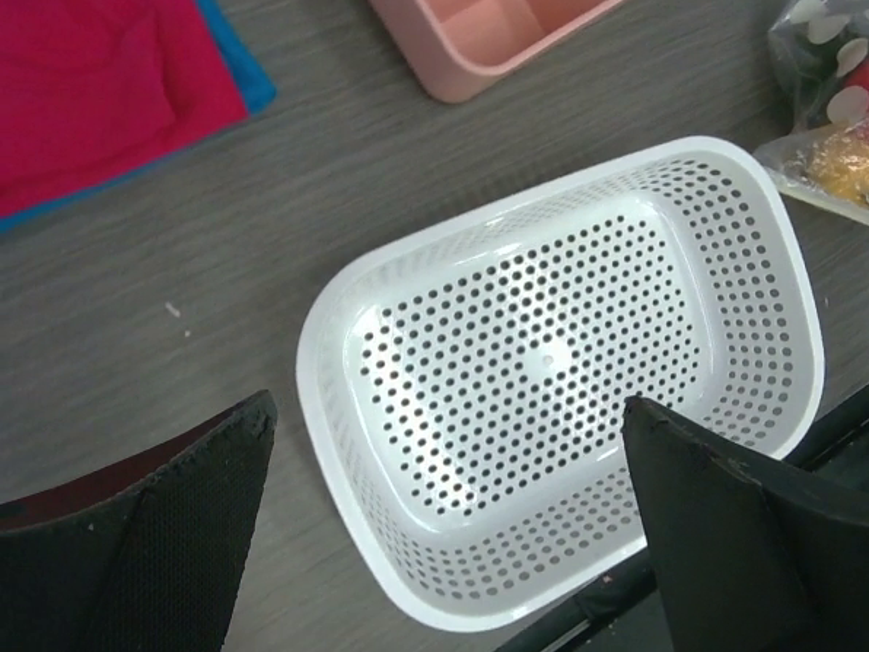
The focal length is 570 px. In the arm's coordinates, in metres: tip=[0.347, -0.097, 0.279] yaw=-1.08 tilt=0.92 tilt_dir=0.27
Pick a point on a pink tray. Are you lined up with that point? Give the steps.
Pink tray: at (464, 31)
Where the gripper would land if it went straight down: (352, 361)
Error right in the image: about 0.077 m
Error up in the image: about 0.238 m
Image right, in the arm's axes = (cos(yaw), sin(yaw)) = (cos(-1.08), sin(-1.08)) = (0.471, -0.882)
Image up, in the arm's axes = (-sin(yaw), cos(yaw)) = (0.882, 0.471)
Move = error right * image right + error up * image up = 0.077 * (0.471, -0.882) + 0.238 * (0.882, 0.471) = (0.246, 0.044) m
Goal = tip + move = (0.347, -0.097) + (0.246, 0.044) = (0.593, -0.053) m
Length of the move = sqrt(0.246^2 + 0.044^2) = 0.250 m
Lined up (within 0.02 m)? 0.250 >= 0.02, so no
